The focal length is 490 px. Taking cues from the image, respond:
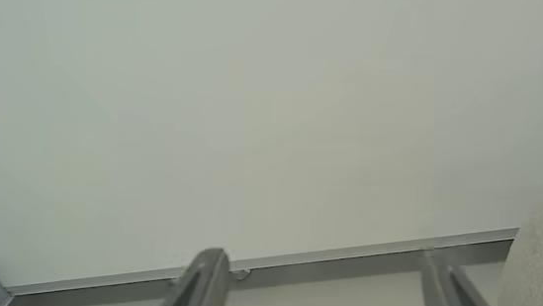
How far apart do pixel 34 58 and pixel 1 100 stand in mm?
83

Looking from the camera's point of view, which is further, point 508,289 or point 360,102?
point 360,102

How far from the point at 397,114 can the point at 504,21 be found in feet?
0.519

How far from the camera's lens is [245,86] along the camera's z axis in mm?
626

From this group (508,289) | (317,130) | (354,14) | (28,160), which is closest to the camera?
(508,289)

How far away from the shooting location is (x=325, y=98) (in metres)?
0.620

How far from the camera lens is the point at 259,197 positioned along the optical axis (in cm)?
69.9

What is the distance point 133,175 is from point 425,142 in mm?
407

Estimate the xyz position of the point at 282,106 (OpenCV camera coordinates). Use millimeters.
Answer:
(15, -57, 632)

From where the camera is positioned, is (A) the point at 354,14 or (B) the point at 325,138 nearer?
(A) the point at 354,14

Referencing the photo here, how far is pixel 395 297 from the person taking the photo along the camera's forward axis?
707 millimetres

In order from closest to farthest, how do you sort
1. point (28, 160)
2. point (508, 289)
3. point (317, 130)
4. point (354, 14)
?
1. point (508, 289)
2. point (354, 14)
3. point (317, 130)
4. point (28, 160)

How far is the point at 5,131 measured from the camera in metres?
0.695

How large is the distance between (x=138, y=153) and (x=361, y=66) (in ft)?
1.057

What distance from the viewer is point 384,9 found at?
1.854 ft

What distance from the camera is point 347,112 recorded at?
2.051ft

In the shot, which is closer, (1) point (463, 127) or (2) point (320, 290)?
(1) point (463, 127)

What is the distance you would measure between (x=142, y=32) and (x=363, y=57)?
263mm

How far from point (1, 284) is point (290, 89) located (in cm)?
61.5

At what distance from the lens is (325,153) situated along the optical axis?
25.72 inches

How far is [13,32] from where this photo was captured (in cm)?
62.8

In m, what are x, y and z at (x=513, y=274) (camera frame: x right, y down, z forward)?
(0.197, 0.098, 0.372)

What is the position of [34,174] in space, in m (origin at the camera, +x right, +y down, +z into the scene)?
(-0.342, 0.034, 0.725)
